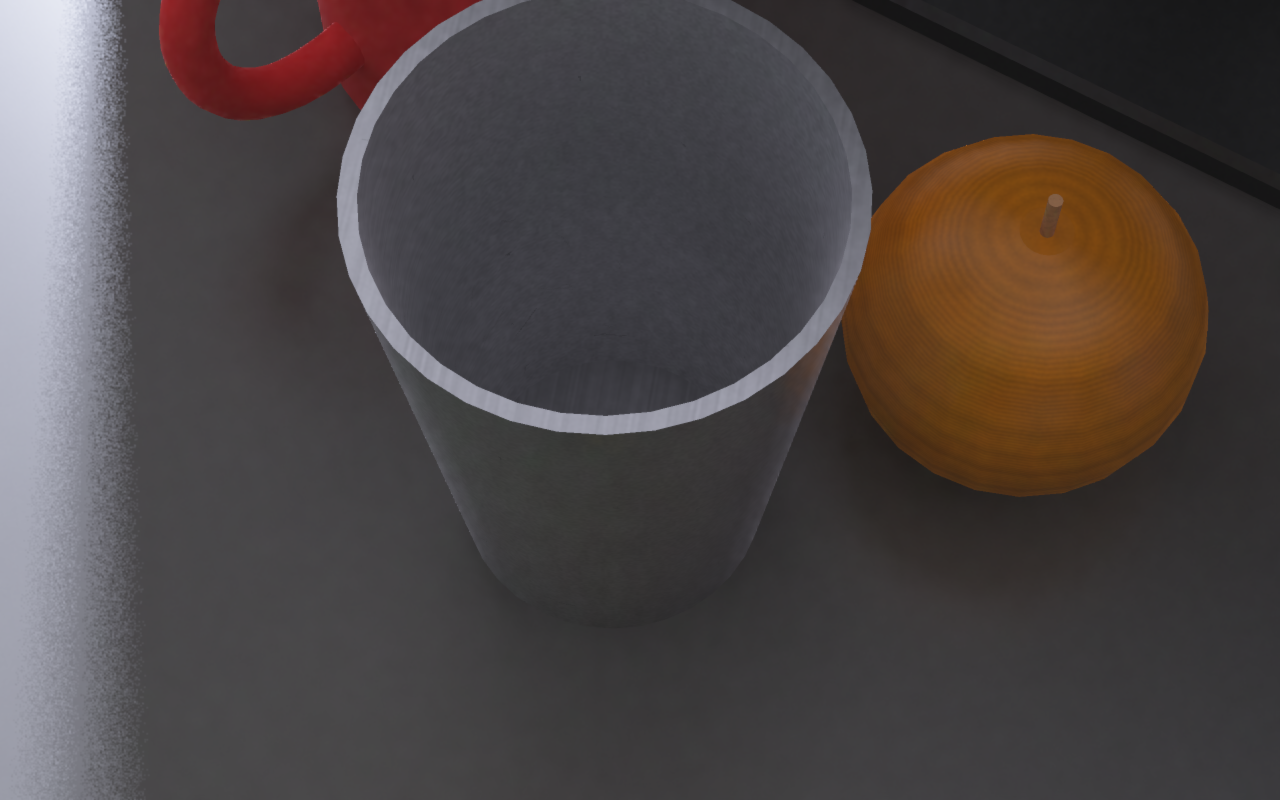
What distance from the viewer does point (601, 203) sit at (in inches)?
17.15

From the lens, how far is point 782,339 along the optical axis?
16.87 inches

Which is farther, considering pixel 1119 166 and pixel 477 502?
pixel 1119 166

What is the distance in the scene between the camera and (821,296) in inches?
15.50

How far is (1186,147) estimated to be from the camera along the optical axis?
19.44 inches

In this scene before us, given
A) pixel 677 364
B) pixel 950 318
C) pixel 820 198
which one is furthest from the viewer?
pixel 677 364

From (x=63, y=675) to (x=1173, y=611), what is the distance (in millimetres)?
202

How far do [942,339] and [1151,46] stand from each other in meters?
0.110

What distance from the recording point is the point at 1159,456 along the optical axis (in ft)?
1.548

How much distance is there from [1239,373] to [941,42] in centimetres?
9.2

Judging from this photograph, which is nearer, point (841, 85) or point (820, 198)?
point (820, 198)

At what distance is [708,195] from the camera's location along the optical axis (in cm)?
42.6

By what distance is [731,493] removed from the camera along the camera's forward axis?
0.402 m

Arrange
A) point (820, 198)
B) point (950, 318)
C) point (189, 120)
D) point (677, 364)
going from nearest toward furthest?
point (820, 198), point (950, 318), point (677, 364), point (189, 120)

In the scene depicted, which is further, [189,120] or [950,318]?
[189,120]

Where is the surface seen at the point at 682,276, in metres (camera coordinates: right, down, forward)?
(0.008, -0.022, 0.449)

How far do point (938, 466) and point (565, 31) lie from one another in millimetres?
106

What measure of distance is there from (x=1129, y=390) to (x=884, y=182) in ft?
0.298

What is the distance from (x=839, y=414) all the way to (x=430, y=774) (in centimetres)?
10.3

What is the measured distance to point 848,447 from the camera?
1.551 ft

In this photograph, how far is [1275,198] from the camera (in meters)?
0.491

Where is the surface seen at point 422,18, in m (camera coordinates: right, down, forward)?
(-0.040, -0.070, 0.459)

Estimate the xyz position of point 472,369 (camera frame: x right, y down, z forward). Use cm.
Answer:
(-3.0, -0.5, 45.0)
